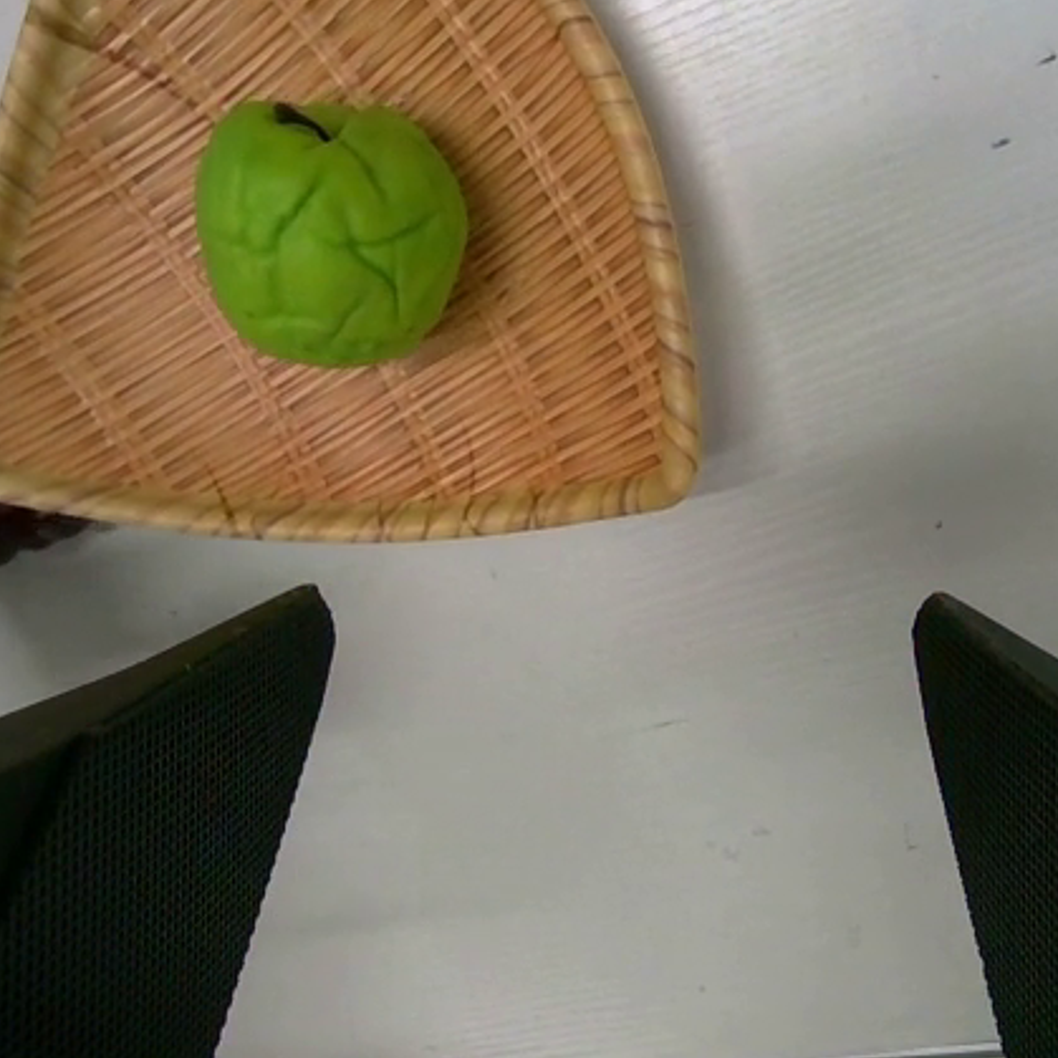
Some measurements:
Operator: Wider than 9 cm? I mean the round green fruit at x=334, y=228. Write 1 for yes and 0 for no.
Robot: 0
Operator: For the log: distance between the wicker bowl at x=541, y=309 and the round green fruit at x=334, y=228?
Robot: 0.07 m
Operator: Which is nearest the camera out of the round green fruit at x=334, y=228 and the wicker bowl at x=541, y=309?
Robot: the round green fruit
